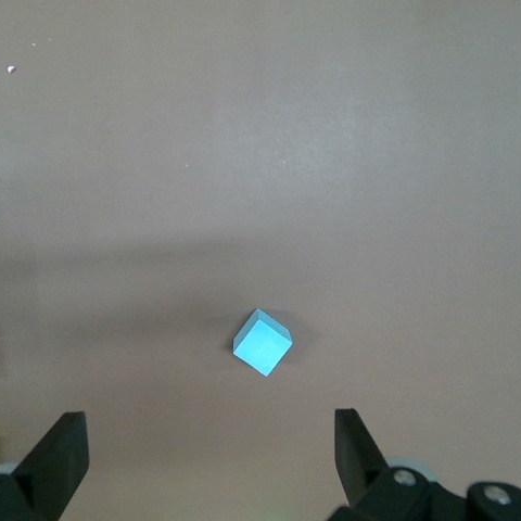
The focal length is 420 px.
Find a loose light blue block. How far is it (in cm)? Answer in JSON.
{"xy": [262, 343], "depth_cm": 57.4}
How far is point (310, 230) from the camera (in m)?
0.606
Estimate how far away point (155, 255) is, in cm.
61.4
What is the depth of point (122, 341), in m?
0.635
